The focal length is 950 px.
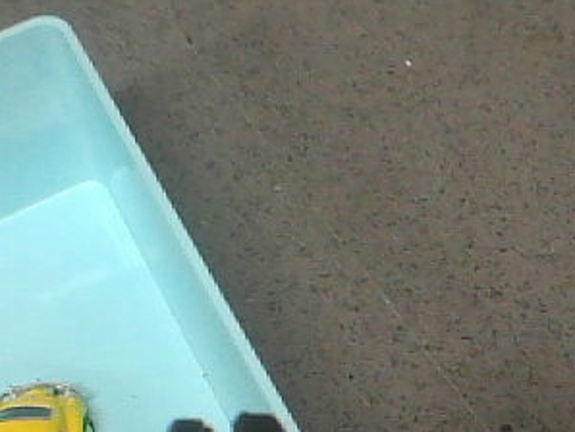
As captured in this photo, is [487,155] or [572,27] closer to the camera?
[487,155]

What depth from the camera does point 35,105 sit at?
0.428 meters

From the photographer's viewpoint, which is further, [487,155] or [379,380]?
[487,155]

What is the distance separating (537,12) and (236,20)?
0.166m

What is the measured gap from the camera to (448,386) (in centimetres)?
41.0

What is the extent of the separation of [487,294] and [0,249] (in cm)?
23.1

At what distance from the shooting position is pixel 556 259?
17.57 inches

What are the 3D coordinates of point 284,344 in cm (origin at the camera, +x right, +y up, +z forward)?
(-0.1, -5.8, 42.6)

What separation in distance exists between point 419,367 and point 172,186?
0.514 ft

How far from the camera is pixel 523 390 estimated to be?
407 mm

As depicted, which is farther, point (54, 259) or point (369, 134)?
point (369, 134)

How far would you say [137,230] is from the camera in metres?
0.446

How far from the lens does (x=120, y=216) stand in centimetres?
46.3

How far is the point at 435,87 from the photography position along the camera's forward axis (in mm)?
513

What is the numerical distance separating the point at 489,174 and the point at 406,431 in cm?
14.4

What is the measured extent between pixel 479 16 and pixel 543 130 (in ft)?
0.285

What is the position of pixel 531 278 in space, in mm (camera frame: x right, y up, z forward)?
(110, -29, 440)

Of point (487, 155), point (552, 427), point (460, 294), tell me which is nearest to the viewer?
point (552, 427)

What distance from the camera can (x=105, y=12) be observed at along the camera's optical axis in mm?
565

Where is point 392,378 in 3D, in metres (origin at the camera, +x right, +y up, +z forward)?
(0.045, -0.071, 0.413)

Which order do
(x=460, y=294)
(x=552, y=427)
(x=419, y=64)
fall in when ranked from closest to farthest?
(x=552, y=427)
(x=460, y=294)
(x=419, y=64)

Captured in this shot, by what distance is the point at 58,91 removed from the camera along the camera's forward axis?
1.408 ft

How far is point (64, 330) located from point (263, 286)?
3.71 inches
